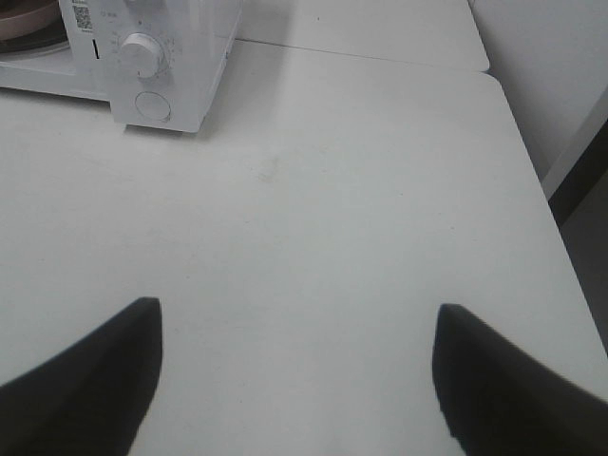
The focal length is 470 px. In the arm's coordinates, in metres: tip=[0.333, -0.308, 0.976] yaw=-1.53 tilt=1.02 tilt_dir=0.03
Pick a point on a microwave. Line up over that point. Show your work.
Microwave: pixel (161, 57)
Spot straight below the gripper: below the picture
Gap right in the picture ≈ -0.125 m
Gap up in the picture ≈ 0.341 m
Picture right, in the arm's axes = (cos(yaw), sin(yaw)) = (cos(-1.53), sin(-1.53)) = (0.041, -0.999)
Picture up, in the arm's axes = (-sin(yaw), cos(yaw)) = (0.999, 0.041)
Move = gap right × picture right + gap up × picture up = -0.125 × (0.041, -0.999) + 0.341 × (0.999, 0.041) = (0.336, 0.139) m
Target = tip + move = (0.333, -0.308) + (0.336, 0.139) = (0.669, -0.169) m
Length of the move = √(0.336² + 0.139²) = 0.364 m
Lined up before moving (within 0.02 m)? 0.364 ≥ 0.02, so no
